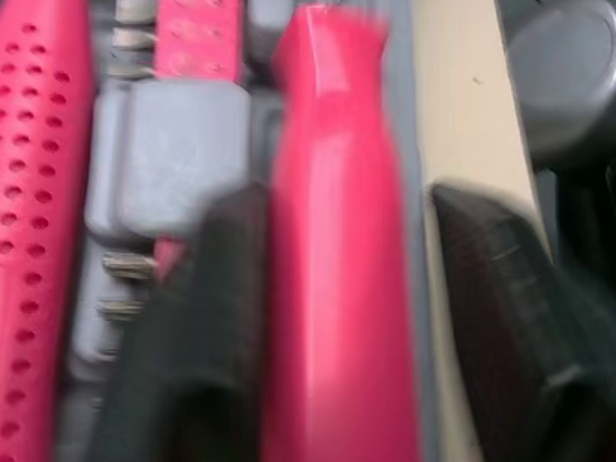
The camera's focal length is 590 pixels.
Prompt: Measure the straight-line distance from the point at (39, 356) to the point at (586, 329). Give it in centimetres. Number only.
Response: 8

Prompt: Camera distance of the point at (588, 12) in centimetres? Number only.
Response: 33

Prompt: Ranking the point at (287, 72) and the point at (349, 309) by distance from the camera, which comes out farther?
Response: point at (287, 72)

